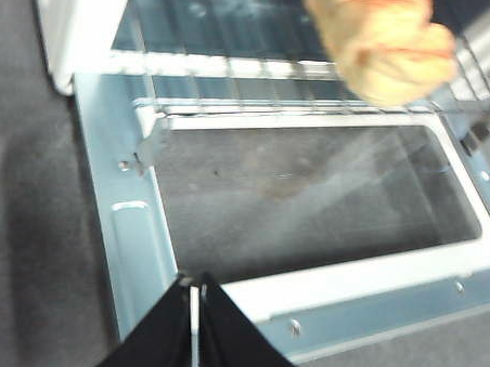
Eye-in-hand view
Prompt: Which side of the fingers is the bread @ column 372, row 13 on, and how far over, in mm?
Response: Right 91 mm

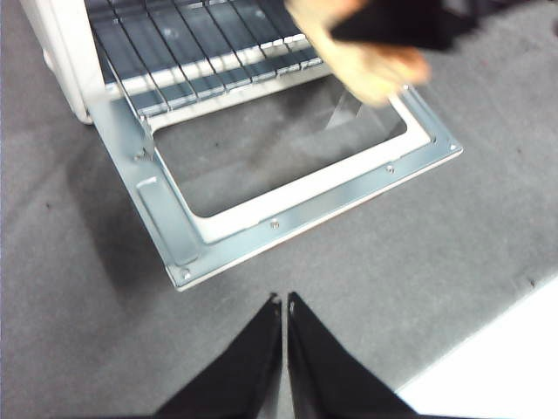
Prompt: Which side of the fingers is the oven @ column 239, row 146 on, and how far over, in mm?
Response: Left 44 mm

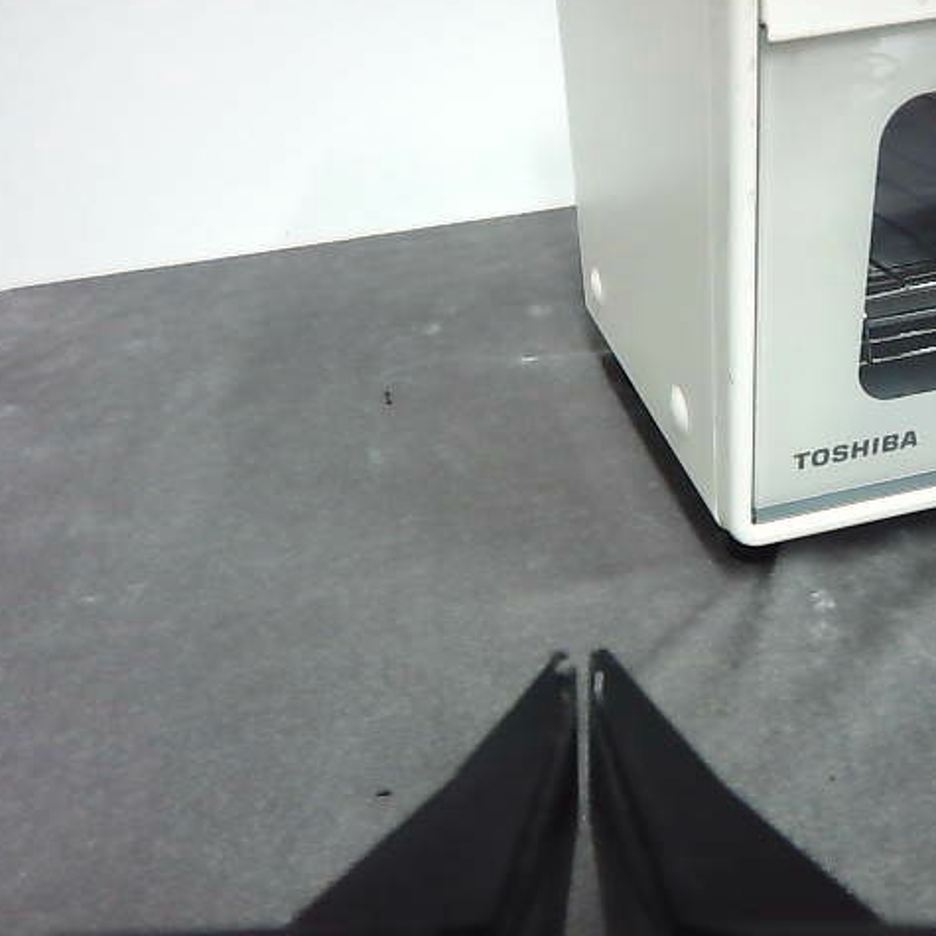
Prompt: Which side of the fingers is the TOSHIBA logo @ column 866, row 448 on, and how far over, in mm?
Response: Right 89 mm

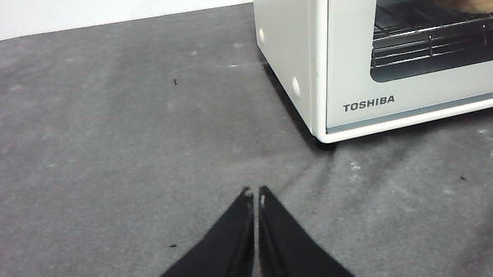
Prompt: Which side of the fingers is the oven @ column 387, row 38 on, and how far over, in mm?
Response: Right 90 mm

